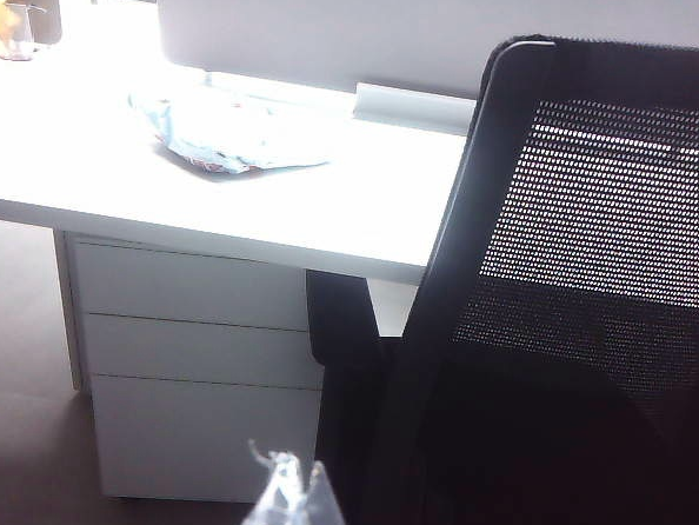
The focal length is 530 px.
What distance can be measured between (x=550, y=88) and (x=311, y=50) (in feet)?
2.782

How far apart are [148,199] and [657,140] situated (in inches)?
18.53

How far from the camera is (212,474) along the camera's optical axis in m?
0.985

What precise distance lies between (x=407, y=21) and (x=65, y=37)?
27.60 inches

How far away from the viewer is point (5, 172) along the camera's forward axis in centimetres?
58.5

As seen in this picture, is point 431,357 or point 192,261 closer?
point 431,357

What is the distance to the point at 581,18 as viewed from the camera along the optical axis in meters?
1.013

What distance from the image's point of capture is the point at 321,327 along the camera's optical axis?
0.612 metres

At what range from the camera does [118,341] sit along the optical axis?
0.845 meters

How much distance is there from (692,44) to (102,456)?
133.5cm

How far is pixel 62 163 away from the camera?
631mm

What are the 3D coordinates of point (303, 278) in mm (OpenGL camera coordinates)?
(-70, -24, -797)

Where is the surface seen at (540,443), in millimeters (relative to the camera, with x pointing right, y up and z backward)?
(189, -179, -526)

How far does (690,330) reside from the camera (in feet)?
1.467

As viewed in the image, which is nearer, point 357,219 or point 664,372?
point 664,372

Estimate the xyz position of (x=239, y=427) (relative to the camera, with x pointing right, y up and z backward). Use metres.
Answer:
(-0.192, -0.289, -0.934)

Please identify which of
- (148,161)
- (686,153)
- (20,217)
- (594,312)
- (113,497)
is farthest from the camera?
(113,497)

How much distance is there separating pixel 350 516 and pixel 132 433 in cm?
47.6

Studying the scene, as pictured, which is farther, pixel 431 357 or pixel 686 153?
pixel 431 357

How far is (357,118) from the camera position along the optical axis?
1045 millimetres

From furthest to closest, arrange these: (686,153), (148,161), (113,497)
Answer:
(113,497), (148,161), (686,153)

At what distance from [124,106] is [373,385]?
2.055 feet

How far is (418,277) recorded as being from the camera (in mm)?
532
